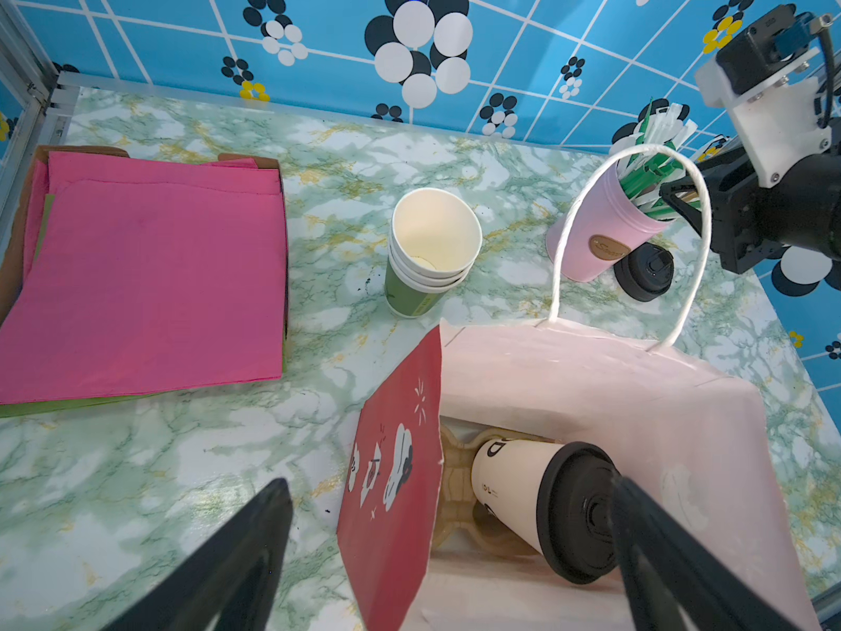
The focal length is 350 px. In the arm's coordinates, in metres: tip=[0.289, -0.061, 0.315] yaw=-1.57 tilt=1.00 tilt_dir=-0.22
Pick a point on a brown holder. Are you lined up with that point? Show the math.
Brown holder: at (454, 464)
Going straight down, the gripper lands at: (367, 496)
Error right in the picture ≈ 0.105 m
Error up in the picture ≈ 0.028 m
Picture right, in the arm's axes = (cos(yaw), sin(yaw)) = (cos(-1.57), sin(-1.57)) = (0.001, -1.000)
Picture up, in the arm's axes = (-sin(yaw), cos(yaw)) = (1.000, 0.001)
Move = error right · picture right + error up · picture up = 0.105 · (0.001, -1.000) + 0.028 · (1.000, 0.001) = (0.028, -0.105) m
Goal = tip + move = (0.289, -0.061) + (0.028, -0.105) = (0.317, -0.166) m
Distance to move = √(0.028² + (-0.105)²) = 0.109 m
Lined up (within 0.02 m)? 0.109 ≥ 0.02, so no
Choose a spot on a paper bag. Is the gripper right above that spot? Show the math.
Paper bag: at (604, 393)
Going straight down, the gripper lands at: (367, 496)
Error right in the picture ≈ 0.171 m
Error up in the picture ≈ 0.067 m
Picture right, in the arm's axes = (cos(yaw), sin(yaw)) = (cos(-1.57), sin(-1.57)) = (0.001, -1.000)
Picture up, in the arm's axes = (-sin(yaw), cos(yaw)) = (1.000, 0.001)
Move = error right · picture right + error up · picture up = 0.171 · (0.001, -1.000) + 0.067 · (1.000, 0.001) = (0.067, -0.171) m
Goal = tip + move = (0.289, -0.061) + (0.067, -0.171) = (0.356, -0.232) m
Distance to move = √(0.067² + (-0.171)²) = 0.184 m
Lined up (within 0.02 m)? 0.184 ≥ 0.02, so no
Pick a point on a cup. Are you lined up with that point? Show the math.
Cup: at (505, 487)
Going straight down, the gripper lands at: (367, 496)
Error right in the picture ≈ 0.123 m
Error up in the picture ≈ 0.007 m
Picture right, in the arm's axes = (cos(yaw), sin(yaw)) = (cos(-1.57), sin(-1.57)) = (0.001, -1.000)
Picture up, in the arm's axes = (-sin(yaw), cos(yaw)) = (1.000, 0.001)
Move = error right · picture right + error up · picture up = 0.123 · (0.001, -1.000) + 0.007 · (1.000, 0.001) = (0.007, -0.123) m
Goal = tip + move = (0.289, -0.061) + (0.007, -0.123) = (0.296, -0.184) m
Distance to move = √(0.007² + (-0.123)²) = 0.123 m
Lined up (within 0.02 m)? 0.123 ≥ 0.02, so no
